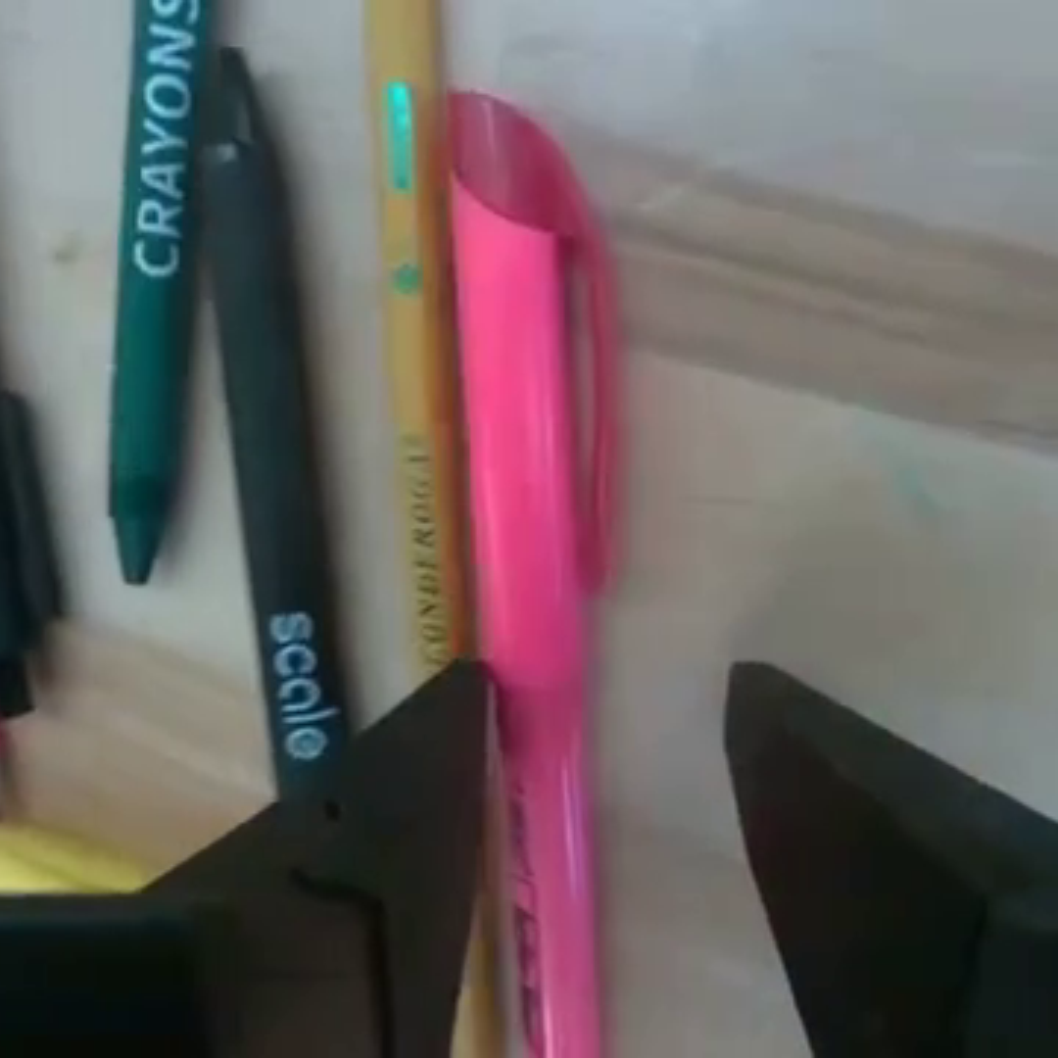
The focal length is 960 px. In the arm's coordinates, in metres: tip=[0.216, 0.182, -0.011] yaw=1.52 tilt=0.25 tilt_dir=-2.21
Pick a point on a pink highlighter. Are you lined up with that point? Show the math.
Pink highlighter: pixel (533, 559)
Going straight down, the gripper lands at: (618, 680)
Error right in the picture ≈ -0.009 m
Error up in the picture ≈ 0.017 m
Picture right, in the arm's axes = (cos(yaw), sin(yaw)) = (cos(1.52), sin(1.52)) = (0.051, 0.999)
Picture up, in the arm's axes = (-sin(yaw), cos(yaw)) = (-0.999, 0.051)
Move = error right × picture right + error up × picture up = -0.009 × (0.051, 0.999) + 0.017 × (-0.999, 0.051) = (-0.017, -0.008) m
Goal = tip + move = (0.216, 0.182) + (-0.017, -0.008) = (0.199, 0.174) m
Distance to move = √((-0.017)² + (-0.008)²) = 0.019 m
Lined up (within 0.02 m)? 0.019 < 0.02, so yes
